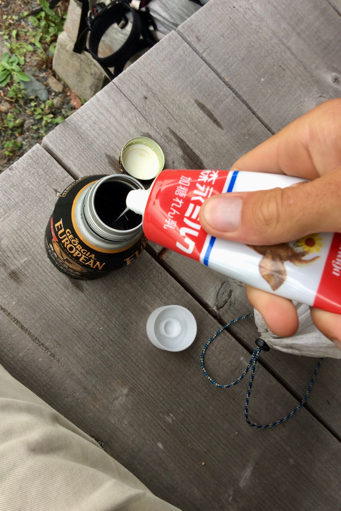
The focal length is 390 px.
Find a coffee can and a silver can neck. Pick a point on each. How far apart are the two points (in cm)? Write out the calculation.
Coffee can: at (94, 227), depth ≈ 23.9 cm
Silver can neck: at (94, 215), depth ≈ 23.4 cm
Gap in the image plane ≈ 0.7 cm
Depth gap = 23.9 - 23.4 = 0.5 cm
Straight-line distance = √(gap in the image plane² + depth gap²) = √(0.7² + 0.5²) = 0.9 cm
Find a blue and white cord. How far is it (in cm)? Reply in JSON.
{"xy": [252, 367], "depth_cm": 31.7}
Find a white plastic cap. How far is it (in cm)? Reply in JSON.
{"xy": [171, 328], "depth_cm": 32.4}
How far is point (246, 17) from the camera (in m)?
0.35
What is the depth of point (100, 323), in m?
0.31
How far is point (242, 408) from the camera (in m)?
0.32
